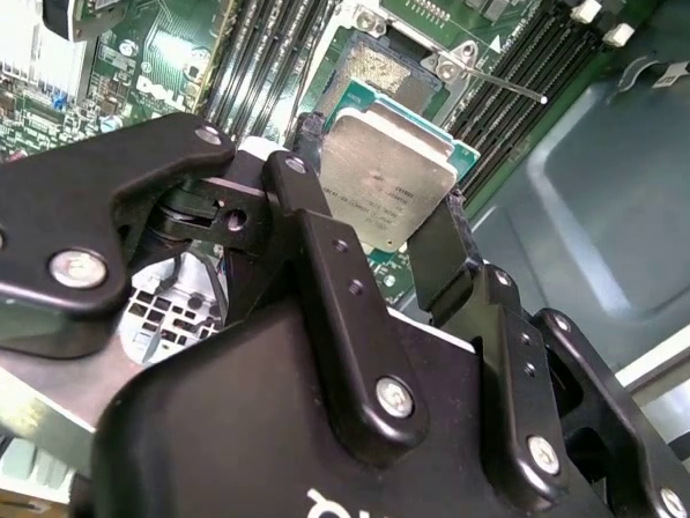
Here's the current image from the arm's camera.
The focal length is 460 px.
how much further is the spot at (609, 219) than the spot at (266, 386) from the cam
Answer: 12.2 cm.
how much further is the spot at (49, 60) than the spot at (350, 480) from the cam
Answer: 16.6 cm.
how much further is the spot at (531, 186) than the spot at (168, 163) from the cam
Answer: 15.5 cm.
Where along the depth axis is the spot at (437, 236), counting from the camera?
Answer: 14.8 cm.
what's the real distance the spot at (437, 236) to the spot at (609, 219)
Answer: 8.9 cm.
